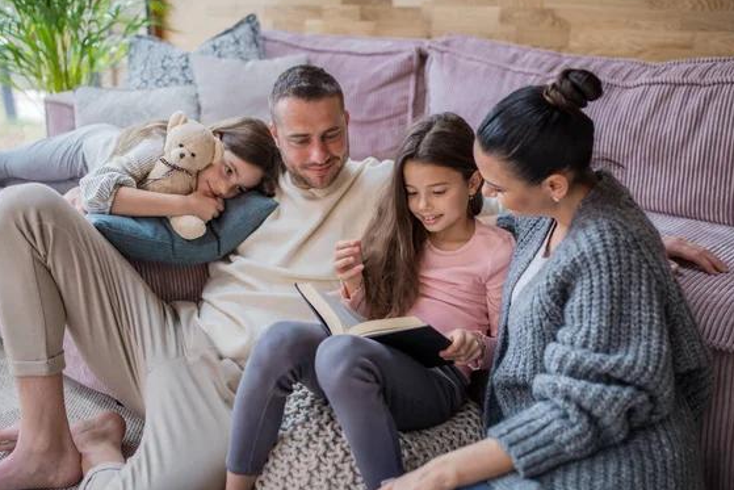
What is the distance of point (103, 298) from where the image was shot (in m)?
1.66

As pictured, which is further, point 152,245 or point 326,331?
point 152,245

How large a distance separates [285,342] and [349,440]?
218 mm

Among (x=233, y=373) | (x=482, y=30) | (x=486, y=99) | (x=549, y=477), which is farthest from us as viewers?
(x=482, y=30)

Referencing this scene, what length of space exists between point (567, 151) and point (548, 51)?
106 cm

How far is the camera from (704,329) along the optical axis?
1356mm

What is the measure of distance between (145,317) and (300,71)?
2.22 feet

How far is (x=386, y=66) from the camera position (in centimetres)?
239

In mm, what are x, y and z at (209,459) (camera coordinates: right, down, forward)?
(-313, 425, 1464)

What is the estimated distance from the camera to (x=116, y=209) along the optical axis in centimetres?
175

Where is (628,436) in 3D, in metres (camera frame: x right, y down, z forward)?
(0.39, 0.29, 1.10)

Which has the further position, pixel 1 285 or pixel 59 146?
pixel 59 146

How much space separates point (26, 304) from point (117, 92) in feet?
3.86

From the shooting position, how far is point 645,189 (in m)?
1.87

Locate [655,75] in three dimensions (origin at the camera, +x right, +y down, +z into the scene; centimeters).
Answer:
(74, -43, 190)

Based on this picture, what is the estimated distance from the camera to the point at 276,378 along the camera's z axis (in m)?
1.34

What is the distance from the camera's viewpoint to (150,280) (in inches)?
72.2

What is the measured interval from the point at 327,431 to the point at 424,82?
1346mm

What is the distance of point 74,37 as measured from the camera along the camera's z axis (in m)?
3.14

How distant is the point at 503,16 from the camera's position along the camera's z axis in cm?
245

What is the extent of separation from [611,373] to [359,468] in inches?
18.4

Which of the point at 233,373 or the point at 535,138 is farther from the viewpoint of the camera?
the point at 233,373

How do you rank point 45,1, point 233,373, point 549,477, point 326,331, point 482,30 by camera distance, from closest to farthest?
point 549,477
point 326,331
point 233,373
point 482,30
point 45,1
